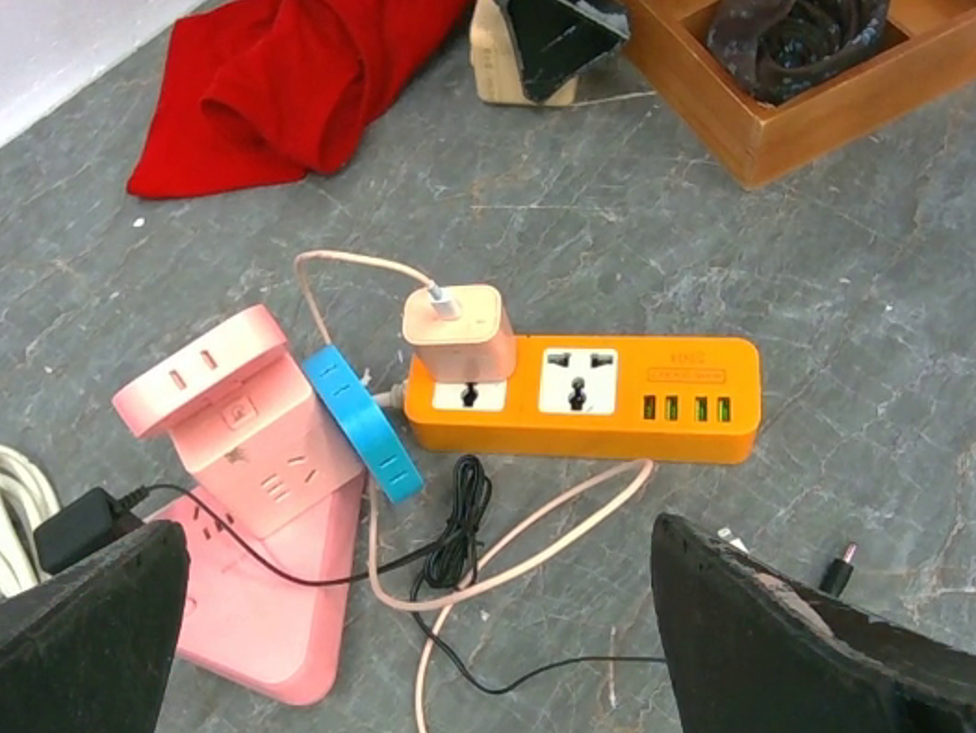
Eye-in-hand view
Is 'go right' good advice for getting the gripper to the orange socket strip, judging by the camera view?
Yes.

Would an arrow drawn from the gripper pointing toward the orange socket strip aim to the left or right?
Right.

